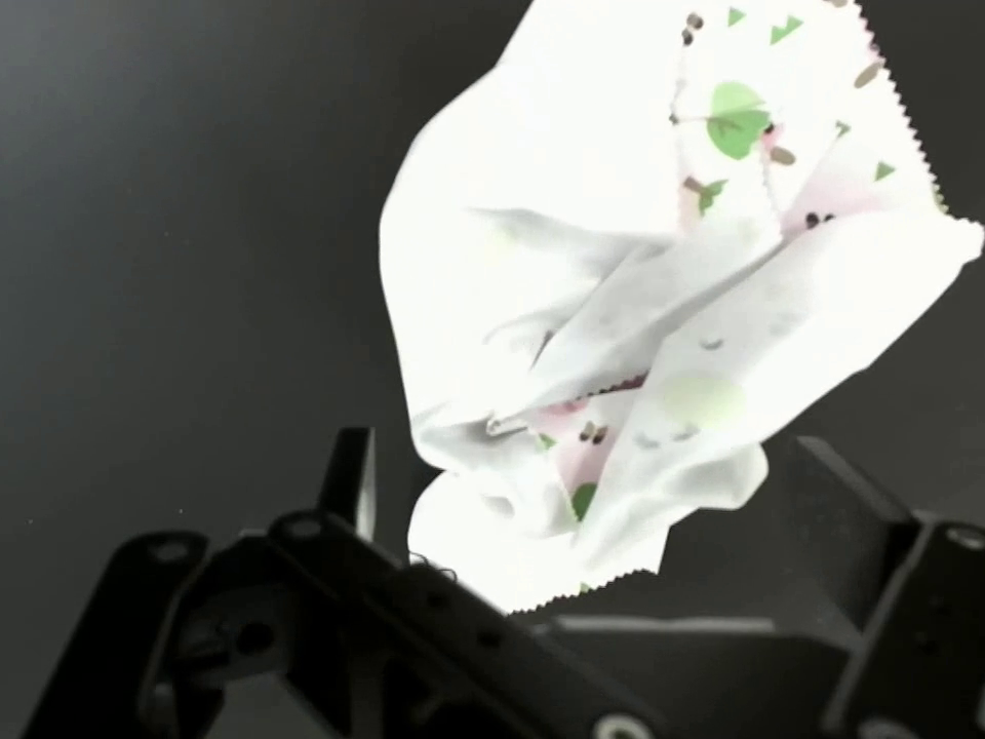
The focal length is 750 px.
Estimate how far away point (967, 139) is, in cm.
18.3
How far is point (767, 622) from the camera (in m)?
0.271
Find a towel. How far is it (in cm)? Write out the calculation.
Pixel: (674, 239)
Edges: (449, 105), (785, 423)
Apparent size = sqrt((785 - 449)**2 + (423 - 105)**2) = 463 px
Physical size ~ 11.5 cm
Depth = focal length * physical size / apparent size = 750 * 11.5 / 463 = 18.6 cm
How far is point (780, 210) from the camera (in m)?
0.191
